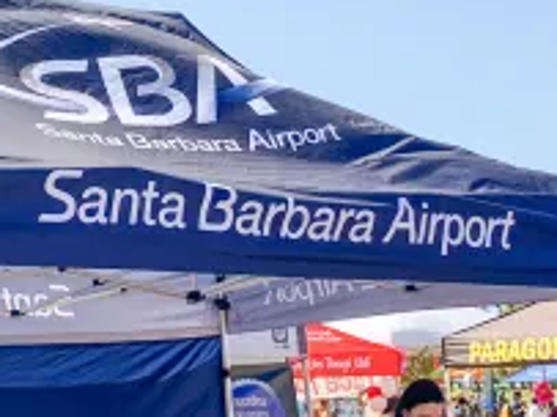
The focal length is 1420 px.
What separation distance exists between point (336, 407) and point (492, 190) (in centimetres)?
2098

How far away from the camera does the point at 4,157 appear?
3.65 m

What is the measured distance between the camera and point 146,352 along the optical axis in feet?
22.9

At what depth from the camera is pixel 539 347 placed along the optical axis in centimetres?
1195

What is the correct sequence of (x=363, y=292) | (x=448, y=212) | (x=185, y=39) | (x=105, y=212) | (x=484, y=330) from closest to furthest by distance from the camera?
(x=105, y=212)
(x=448, y=212)
(x=185, y=39)
(x=363, y=292)
(x=484, y=330)

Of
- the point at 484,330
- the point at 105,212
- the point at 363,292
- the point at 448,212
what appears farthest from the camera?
the point at 484,330

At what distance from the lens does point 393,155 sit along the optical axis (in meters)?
4.71

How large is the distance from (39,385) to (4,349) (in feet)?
0.82

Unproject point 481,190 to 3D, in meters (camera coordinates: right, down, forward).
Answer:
(0.63, -0.05, 4.53)

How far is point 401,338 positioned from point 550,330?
336 cm

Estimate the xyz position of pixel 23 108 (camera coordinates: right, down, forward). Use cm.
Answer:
(-78, -31, 431)

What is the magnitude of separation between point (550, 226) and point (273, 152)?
0.89 meters

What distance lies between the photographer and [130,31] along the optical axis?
5.21 meters

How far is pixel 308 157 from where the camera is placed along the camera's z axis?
4620mm

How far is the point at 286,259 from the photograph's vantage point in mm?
4009

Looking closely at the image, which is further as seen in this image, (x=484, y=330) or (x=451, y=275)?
(x=484, y=330)

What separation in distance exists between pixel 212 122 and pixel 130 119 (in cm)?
32

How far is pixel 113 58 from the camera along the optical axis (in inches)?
193

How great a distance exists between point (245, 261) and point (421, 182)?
79 centimetres

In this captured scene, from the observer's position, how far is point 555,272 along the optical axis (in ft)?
15.0

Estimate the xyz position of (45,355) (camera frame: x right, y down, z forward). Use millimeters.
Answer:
(-1118, 704, 6723)

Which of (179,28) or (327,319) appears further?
(327,319)

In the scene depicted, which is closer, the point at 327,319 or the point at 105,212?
the point at 105,212
